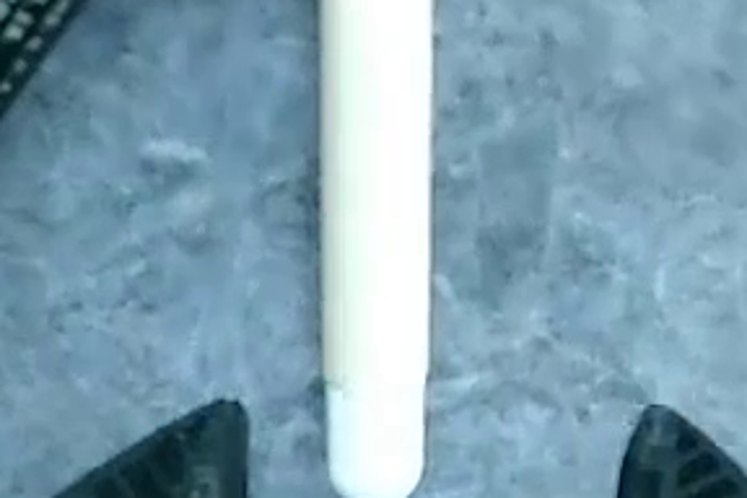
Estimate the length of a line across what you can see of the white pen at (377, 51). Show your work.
Real span: about 1.2 cm
Edges: (322, 51), (431, 51)
Apparent span = 431 - 322 = 109 px
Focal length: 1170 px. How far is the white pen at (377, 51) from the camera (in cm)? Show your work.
Distance = focal length * real span / apparent span = 1170 * 1.2 / 109 = 12.9 cm
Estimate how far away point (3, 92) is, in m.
0.124
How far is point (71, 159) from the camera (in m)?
0.136
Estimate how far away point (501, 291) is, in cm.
13.7
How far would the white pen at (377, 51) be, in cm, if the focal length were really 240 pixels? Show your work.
Distance = focal length * real span / apparent span = 240 * 1.2 / 109 = 2.6 cm
